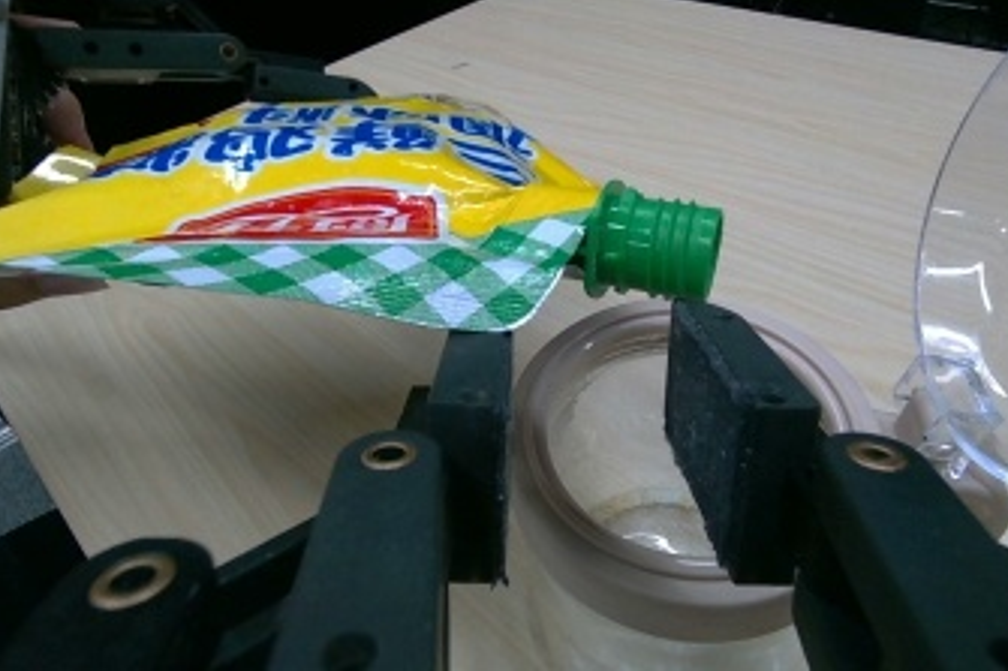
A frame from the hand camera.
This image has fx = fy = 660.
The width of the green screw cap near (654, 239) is 2.0 cm.
